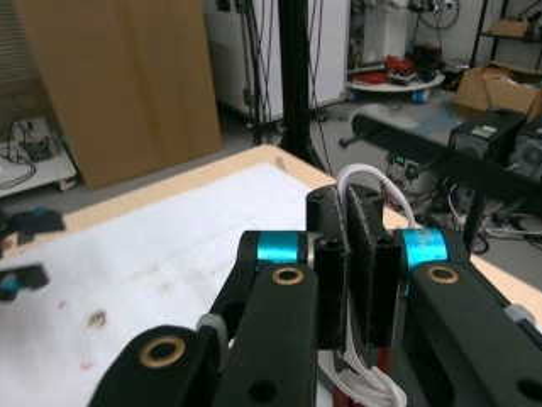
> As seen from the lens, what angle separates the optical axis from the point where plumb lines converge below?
57 degrees
